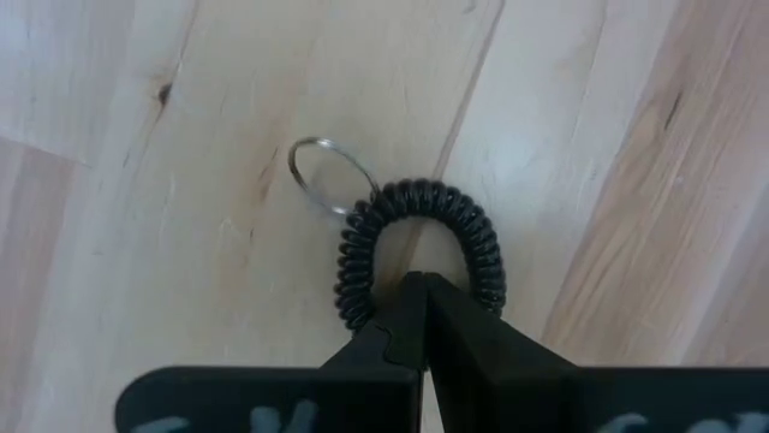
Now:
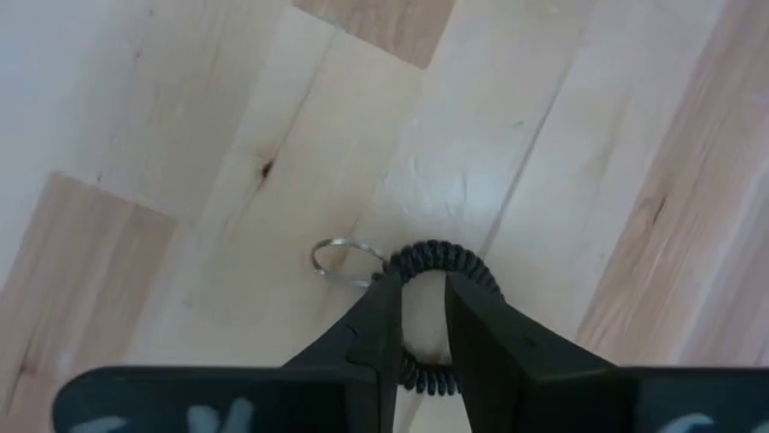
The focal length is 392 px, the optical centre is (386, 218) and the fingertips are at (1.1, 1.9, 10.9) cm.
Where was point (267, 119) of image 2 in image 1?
[158, 33]
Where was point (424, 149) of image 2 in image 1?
[352, 51]
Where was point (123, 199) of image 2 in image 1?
[12, 141]
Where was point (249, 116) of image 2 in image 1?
[136, 30]
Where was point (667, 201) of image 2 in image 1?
[684, 98]
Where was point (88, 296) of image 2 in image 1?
out of view
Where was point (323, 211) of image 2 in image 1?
[238, 136]
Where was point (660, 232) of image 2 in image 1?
[676, 140]
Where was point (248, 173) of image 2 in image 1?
[144, 100]
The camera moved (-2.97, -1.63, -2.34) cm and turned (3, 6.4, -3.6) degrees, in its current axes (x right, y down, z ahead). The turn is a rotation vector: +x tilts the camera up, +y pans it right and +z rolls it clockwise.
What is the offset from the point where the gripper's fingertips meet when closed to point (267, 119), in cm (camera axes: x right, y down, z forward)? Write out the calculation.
In image 1: (158, 33)
Lens distortion: small
Corrected for the turn = (158, 33) rotated by (-3, -6.4, 3.6) degrees = (114, 29)
Parallax in x = 114 - 267 = -153 px
Pixels from centre = 114 - 386 = -272 px
Depth = (focal length * move right - pixels from centre * move ahead) / parallax = (392 * (-2.97) - (-272) * (-2.34)) / (-153) = (-1164.24 - 636.48) / (-153) = -1800.72 / (-153) = 11.8 cm
Right of the camera = (x - centre x) * depth / focal length = (267 - 386) * 11.8 / 392 = -3.6 cm
Down from the camera = (y - centre y) * depth / focal length = (119 - 218) * 11.8 / 392 = -3.0 cm
From the fingertips = (right, down, depth) - fingertips = (-3.6, -3.0, 11.8) - (1.1, 1.9, 10.9) = (-4.7, -4.9, 0.9) cm
Between the fingers? no
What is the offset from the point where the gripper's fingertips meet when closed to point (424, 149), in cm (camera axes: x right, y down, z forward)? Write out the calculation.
In image 1: (352, 51)
Lens distortion: small
Corrected for the turn = (352, 51) rotated by (-3, -6.4, 3.6) degrees = (318, 69)
Parallax in x = 318 - 424 = -106 px
Pixels from centre = 318 - 386 = -68 px
Depth = (focal length * move right - pixels from centre * move ahead) / parallax = (392 * (-2.97) - (-68) * (-2.34)) / (-106) = (-1164.24 - 159.12) / (-106) = -1323.36 / (-106) = 12.5 cm
Right of the camera = (x - centre x) * depth / focal length = (424 - 386) * 12.5 / 392 = 1.2 cm
Down from the camera = (y - centre y) * depth / focal length = (149 - 218) * 12.5 / 392 = -2.2 cm
From the fingertips = (right, down, depth) - fingertips = (1.2, -2.2, 12.5) - (1.1, 1.9, 10.9) = (0.1, -4.1, 1.6) cm
Between the fingers? no
